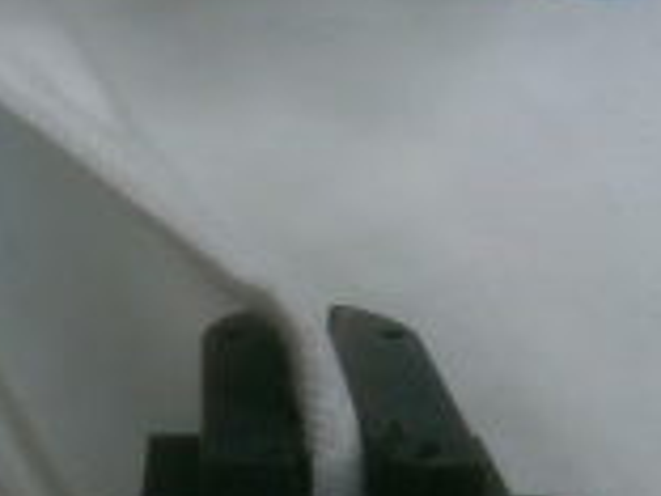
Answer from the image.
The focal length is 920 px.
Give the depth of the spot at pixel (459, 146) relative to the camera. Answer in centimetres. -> About 17.1 cm.
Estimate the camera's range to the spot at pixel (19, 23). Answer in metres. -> I'd estimate 0.139 m.
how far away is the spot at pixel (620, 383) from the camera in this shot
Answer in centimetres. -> About 16.4 cm.
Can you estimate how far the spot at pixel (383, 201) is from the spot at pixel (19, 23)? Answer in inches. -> The distance is about 2.6 in.
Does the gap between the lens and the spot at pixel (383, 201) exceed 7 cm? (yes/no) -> Yes.
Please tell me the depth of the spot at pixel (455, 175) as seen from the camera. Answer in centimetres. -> The depth is 16.8 cm.
